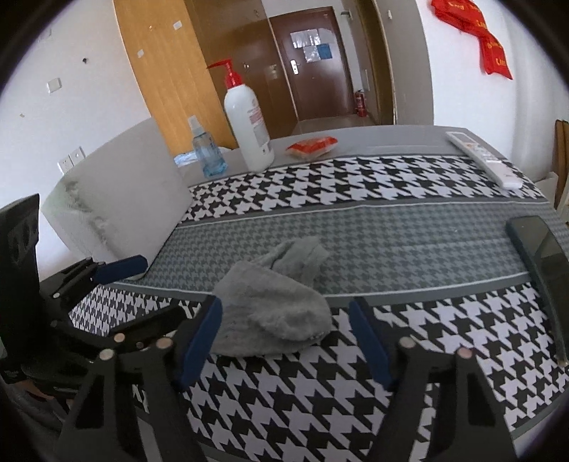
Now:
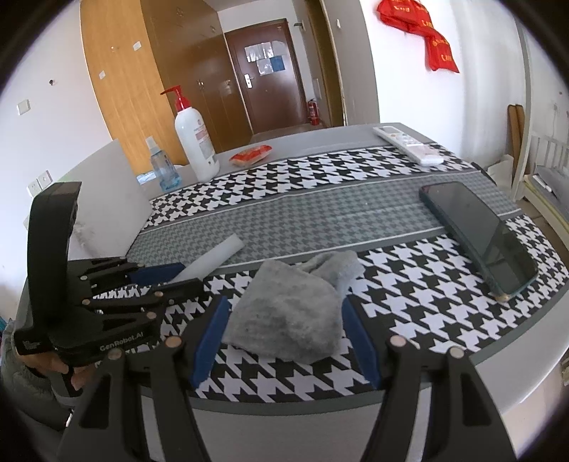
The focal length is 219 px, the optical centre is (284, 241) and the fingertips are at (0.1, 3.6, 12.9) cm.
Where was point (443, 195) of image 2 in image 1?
[529, 232]
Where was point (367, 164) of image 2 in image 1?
[448, 177]
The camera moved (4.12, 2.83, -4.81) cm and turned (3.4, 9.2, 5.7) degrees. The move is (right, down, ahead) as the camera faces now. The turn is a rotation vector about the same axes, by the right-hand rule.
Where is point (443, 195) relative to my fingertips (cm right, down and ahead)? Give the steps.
Match in image 1: (529, 232)
Lens distortion: too large to triangulate
Depth: about 19.5 cm
Right of the camera: about 18.1 cm
Down from the camera: about -5.2 cm
From the fingertips = (right, down, depth) - fingertips = (18.1, -5.2, 19.5) - (0.1, 3.6, 12.9) = (18.0, -8.8, 6.6) cm
Between the fingers? no
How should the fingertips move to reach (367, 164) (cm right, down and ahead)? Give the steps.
Match in image 1: (448, 177)
Lens distortion: too large to triangulate
Depth: about 30.1 cm
Right of the camera: about 12.7 cm
Down from the camera: about -11.8 cm
From the fingertips = (right, down, depth) - fingertips = (12.7, -11.8, 30.1) - (0.1, 3.6, 12.9) = (12.6, -15.4, 17.2) cm
Between the fingers? no
